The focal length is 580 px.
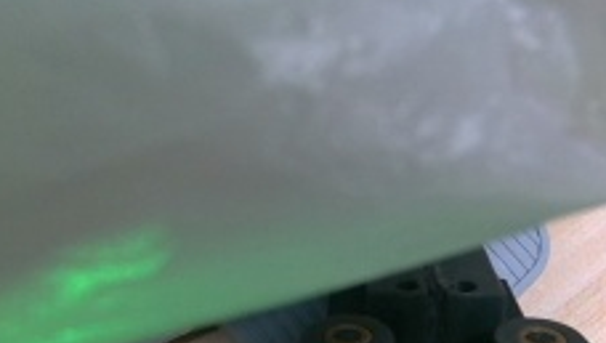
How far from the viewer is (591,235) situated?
0.445ft

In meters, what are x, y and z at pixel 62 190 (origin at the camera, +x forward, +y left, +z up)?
(0.092, 0.036, -0.003)

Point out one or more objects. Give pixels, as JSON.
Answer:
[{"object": "overhanging bag", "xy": [198, 102]}]

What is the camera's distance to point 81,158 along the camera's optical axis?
93mm

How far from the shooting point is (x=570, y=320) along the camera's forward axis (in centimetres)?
11.9

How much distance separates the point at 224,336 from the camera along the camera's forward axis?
0.322ft

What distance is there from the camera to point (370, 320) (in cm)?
7.2

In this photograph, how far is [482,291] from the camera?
0.075 meters

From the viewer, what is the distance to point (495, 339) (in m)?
0.067

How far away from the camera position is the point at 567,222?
0.448 ft
